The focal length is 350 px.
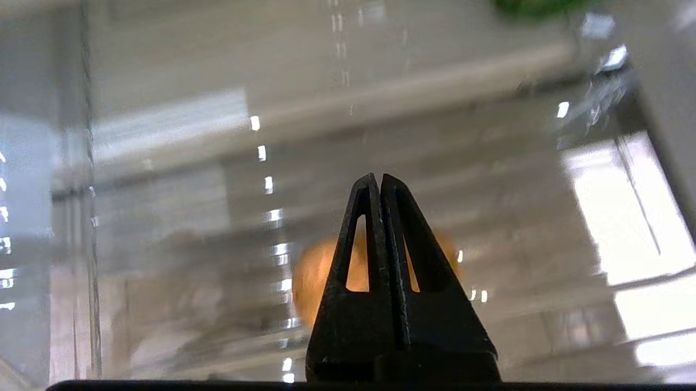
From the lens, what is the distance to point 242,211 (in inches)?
10.29

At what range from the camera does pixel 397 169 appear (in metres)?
0.254

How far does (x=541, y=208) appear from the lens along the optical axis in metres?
0.243

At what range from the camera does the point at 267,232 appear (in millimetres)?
258

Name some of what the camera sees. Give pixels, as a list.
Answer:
- potato (310, 282)

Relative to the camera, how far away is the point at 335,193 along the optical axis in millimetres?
255

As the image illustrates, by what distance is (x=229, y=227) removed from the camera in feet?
0.856
